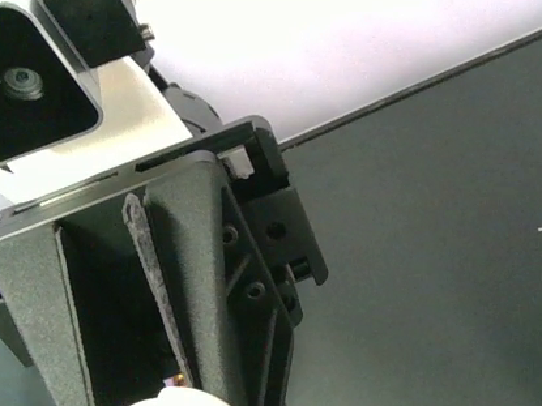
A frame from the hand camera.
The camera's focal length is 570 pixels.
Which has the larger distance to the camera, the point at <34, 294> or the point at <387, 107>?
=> The point at <387, 107> is farther.
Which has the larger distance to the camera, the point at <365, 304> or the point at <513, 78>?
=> The point at <513, 78> is farther.
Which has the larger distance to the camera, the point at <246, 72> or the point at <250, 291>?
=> The point at <246, 72> is farther.
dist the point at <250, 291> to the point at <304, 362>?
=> Around 0.41 m.
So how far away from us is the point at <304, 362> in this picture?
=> Approximately 0.56 m.
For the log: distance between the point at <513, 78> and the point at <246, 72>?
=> They're about 0.35 m apart.
